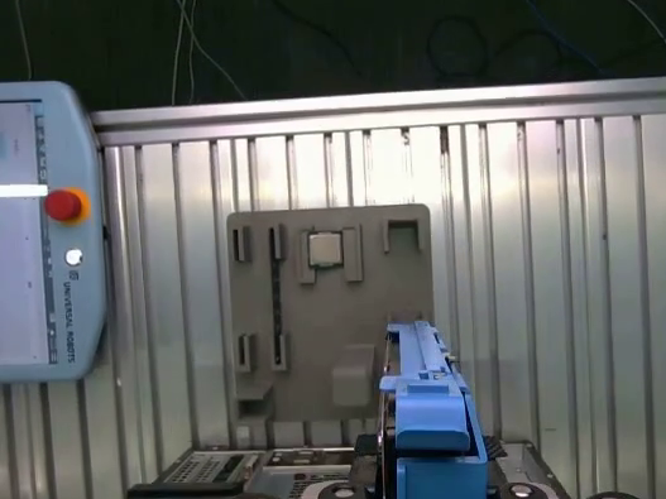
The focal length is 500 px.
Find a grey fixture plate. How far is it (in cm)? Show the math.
Position in the image: (330, 312)
Edge pixels: (327, 208), (337, 419)
Span in pixels = sqrt((337 - 327)^2 + (419 - 208)^2) = 211 px
True span: about 21.8 cm
Distance = focal length * true span / span in pixels = 500 * 21.8 / 211 = 51.7 cm
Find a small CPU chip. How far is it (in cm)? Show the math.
Position in the image: (325, 248)
Edge pixels: (324, 232), (326, 266)
Span in pixels = sqrt((326 - 324)^2 + (266 - 232)^2) = 34 px
True span: about 3.4 cm
Distance = focal length * true span / span in pixels = 500 * 3.4 / 34 = 50.0 cm
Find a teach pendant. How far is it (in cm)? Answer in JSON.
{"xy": [27, 235], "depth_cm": 49.3}
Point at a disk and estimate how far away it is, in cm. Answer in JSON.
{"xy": [426, 399], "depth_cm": 13.2}
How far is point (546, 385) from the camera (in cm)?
52.5
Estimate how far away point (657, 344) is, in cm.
52.2
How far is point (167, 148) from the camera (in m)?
0.52
